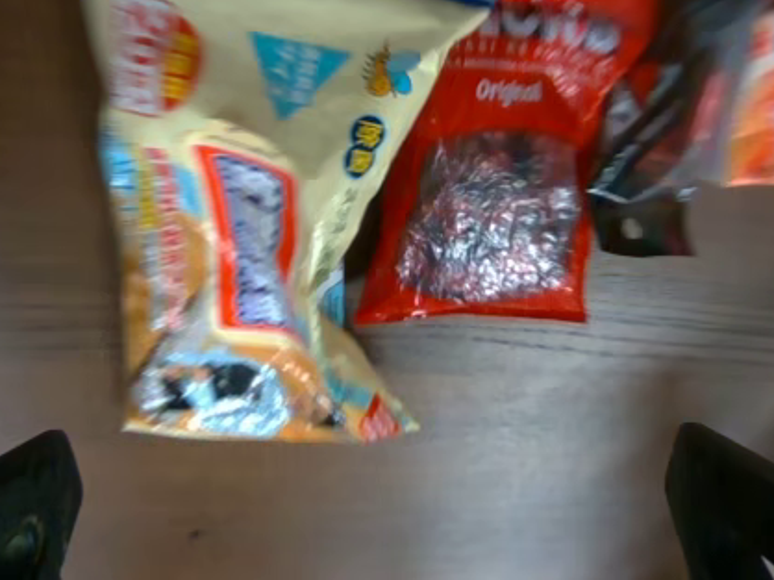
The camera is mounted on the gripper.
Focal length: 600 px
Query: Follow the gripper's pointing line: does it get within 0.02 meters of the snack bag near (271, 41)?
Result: nope
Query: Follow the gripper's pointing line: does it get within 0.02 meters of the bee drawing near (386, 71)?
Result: nope
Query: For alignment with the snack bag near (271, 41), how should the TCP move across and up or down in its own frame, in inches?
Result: left: 1.4 inches, up: 1.8 inches
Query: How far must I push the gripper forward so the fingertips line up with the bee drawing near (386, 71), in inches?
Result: 5.3 inches
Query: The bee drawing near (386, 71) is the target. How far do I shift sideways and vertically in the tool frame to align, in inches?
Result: right: 0.1 inches, up: 1.5 inches
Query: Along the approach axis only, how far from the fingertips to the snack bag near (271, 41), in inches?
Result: 5.3 inches
